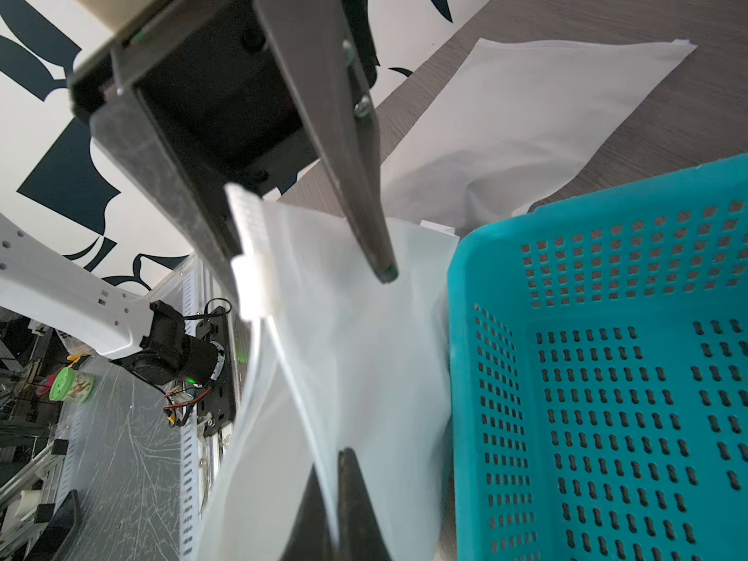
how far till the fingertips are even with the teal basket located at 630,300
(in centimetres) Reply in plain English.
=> The remaining forward travel before the fingers are even with the teal basket located at 630,300 is 15.2 centimetres.
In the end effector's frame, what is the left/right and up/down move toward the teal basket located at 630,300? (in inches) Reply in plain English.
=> In the end effector's frame, pointing the fingers straight at the teal basket located at 630,300 calls for a shift of 8.6 inches right and 1.3 inches down.
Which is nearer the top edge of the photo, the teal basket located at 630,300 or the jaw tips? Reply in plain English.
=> The teal basket located at 630,300 is closer to the top edge than the jaw tips.
